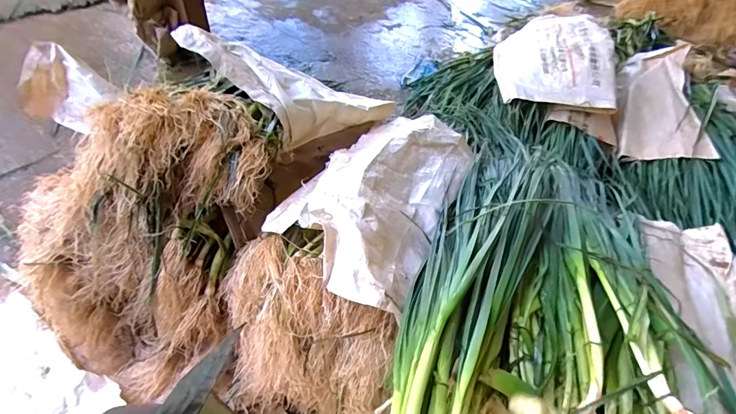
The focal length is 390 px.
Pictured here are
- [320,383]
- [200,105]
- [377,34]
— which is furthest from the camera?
[377,34]

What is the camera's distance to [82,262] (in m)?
0.642

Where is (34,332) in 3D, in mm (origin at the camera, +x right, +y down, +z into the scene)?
(-628, 237, 730)

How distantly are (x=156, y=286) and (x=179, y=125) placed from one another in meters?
0.273

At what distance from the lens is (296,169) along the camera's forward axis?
32.89 inches

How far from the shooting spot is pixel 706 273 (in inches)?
28.55

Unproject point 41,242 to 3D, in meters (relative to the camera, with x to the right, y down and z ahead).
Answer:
(-0.534, 0.059, 0.636)

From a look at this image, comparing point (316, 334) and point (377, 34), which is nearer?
point (316, 334)

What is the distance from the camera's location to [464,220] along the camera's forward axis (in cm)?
66.2

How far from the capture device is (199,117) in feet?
2.159

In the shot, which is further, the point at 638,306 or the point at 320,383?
the point at 320,383

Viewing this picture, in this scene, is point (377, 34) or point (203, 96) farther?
point (377, 34)

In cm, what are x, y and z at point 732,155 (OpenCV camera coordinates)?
(96.0, -13.5, 100.9)

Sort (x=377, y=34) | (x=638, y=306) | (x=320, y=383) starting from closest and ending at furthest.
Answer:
(x=638, y=306)
(x=320, y=383)
(x=377, y=34)

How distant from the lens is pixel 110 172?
0.618 meters

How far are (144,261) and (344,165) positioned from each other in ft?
1.235

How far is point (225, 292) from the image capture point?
0.674 meters

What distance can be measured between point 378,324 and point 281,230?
21.8 cm

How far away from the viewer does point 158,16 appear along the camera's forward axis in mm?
1444

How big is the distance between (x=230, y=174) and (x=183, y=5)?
1.175 m

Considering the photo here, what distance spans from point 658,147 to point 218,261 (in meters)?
1.180

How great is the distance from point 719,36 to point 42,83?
9.732 feet

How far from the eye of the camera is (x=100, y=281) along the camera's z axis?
0.647 m
